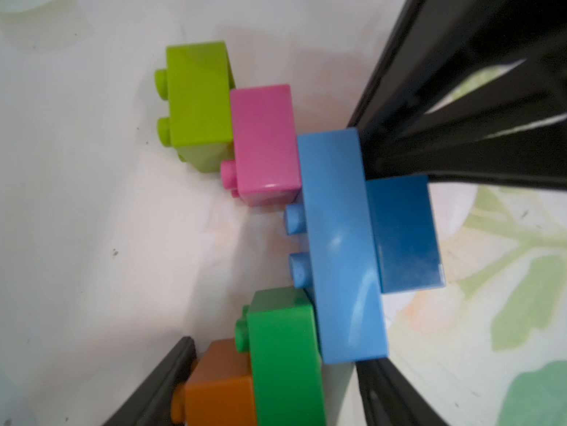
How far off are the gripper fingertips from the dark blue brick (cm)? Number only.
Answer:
6.2
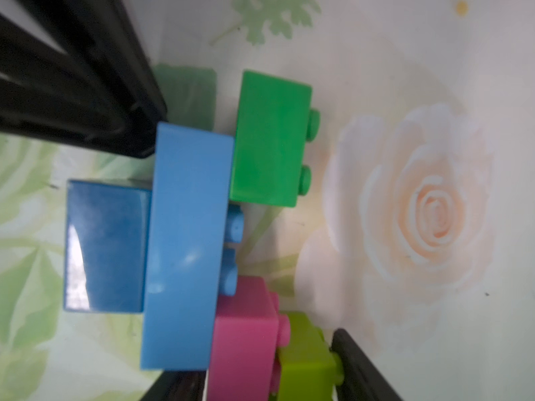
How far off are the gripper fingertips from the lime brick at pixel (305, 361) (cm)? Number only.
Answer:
2.0
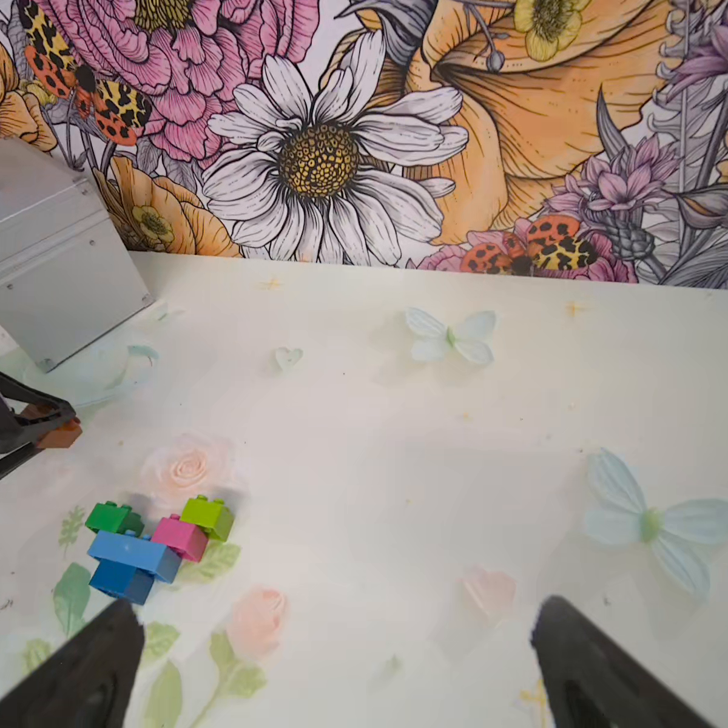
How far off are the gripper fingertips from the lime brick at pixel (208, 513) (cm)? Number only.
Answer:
26.3
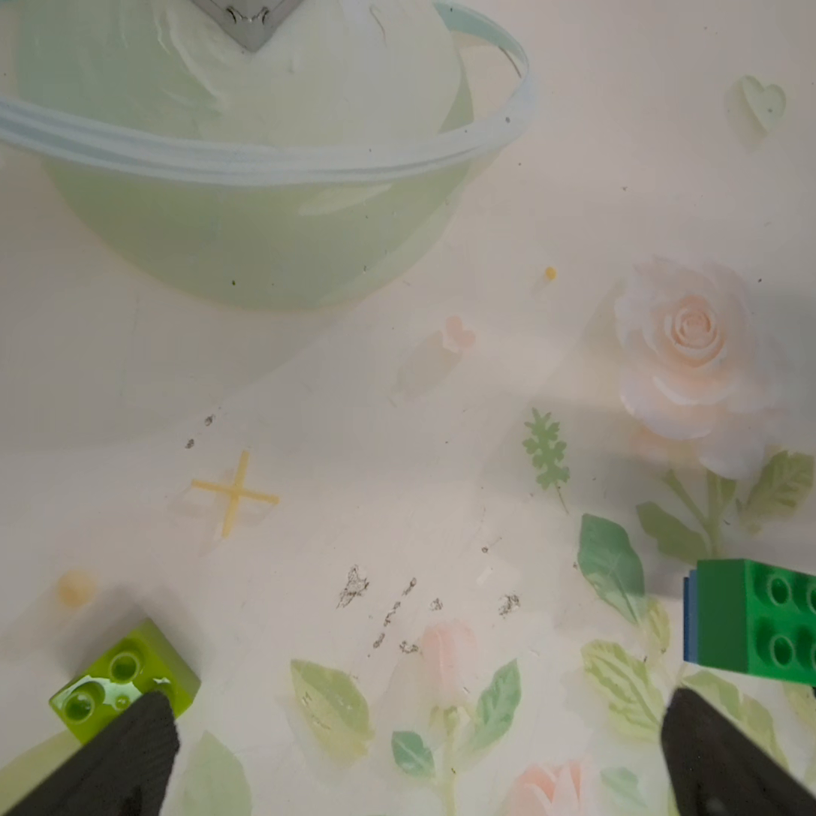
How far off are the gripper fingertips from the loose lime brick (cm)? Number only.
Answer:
12.6
